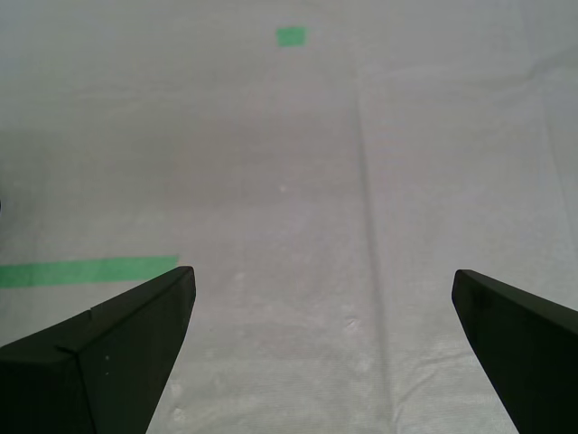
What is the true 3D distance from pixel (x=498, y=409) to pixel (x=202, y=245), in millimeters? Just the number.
262
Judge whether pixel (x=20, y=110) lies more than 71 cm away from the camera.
no
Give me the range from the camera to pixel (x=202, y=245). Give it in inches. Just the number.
11.3
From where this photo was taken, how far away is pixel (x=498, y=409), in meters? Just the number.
0.262
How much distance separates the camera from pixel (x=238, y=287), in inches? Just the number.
11.0
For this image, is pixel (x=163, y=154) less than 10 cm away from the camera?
no
